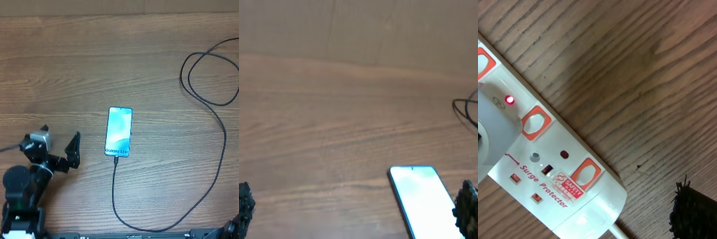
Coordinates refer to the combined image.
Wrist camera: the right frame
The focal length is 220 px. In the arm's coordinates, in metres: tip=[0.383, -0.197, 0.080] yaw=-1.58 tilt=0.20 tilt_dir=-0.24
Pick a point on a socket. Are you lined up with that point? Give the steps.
Socket: at (569, 168)
Where the gripper would land: (569, 145)
Error right in the image ≈ 0.000 m
Error up in the image ≈ -0.018 m
Image right, in the arm's axes = (cos(yaw), sin(yaw)) = (cos(-1.58), sin(-1.58)) = (-0.009, -1.000)
Image up, in the arm's axes = (-sin(yaw), cos(yaw)) = (1.000, -0.009)
Move = error right × image right + error up × image up = 0.000 × (-0.009, -1.000) + (-0.018) × (1.000, -0.009) = (-0.018, 0.000) m
Target = tip + move = (0.383, -0.197) + (-0.018, 0.000) = (0.365, -0.197) m
Length of the move = √((-0.018)² + 0.000²) = 0.018 m
Lined up (within 0.02 m)? 0.018 < 0.02, so yes
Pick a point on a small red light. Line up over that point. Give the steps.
Small red light: at (509, 100)
Where the gripper would land: (569, 145)
Error right in the image ≈ -0.041 m
Error up in the image ≈ 0.033 m
Image right, in the arm's axes = (cos(yaw), sin(yaw)) = (cos(-1.58), sin(-1.58)) = (-0.009, -1.000)
Image up, in the arm's axes = (-sin(yaw), cos(yaw)) = (1.000, -0.009)
Move = error right × image right + error up × image up = -0.041 × (-0.009, -1.000) + 0.033 × (1.000, -0.009) = (0.033, 0.041) m
Target = tip + move = (0.383, -0.197) + (0.033, 0.041) = (0.416, -0.156) m
Length of the move = √(0.033² + 0.041²) = 0.053 m
Lined up to begin with (within 0.02 m)? 0.053 ≥ 0.02, so no
